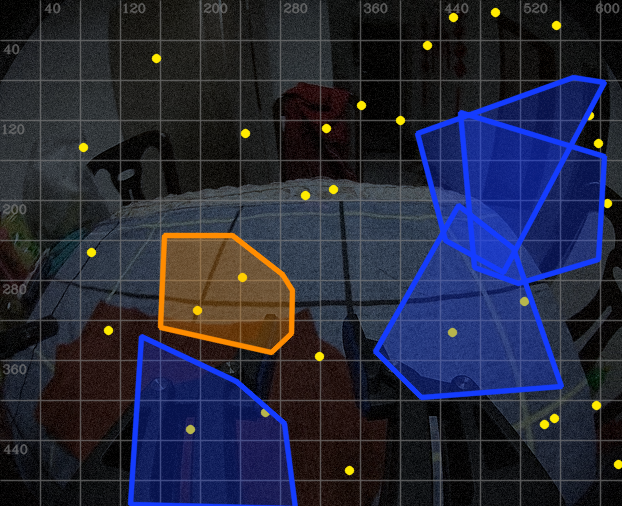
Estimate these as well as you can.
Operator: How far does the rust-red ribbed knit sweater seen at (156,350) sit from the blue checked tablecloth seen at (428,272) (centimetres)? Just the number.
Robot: 30.5
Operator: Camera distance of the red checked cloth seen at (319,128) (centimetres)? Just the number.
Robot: 86.4
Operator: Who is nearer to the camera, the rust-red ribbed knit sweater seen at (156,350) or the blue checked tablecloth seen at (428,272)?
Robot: rust-red ribbed knit sweater
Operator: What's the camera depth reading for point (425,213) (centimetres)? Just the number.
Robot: 33.6
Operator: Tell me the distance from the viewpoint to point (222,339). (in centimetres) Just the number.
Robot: 20.5
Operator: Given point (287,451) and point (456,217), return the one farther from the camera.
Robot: point (456,217)
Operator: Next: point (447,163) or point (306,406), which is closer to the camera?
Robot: point (306,406)
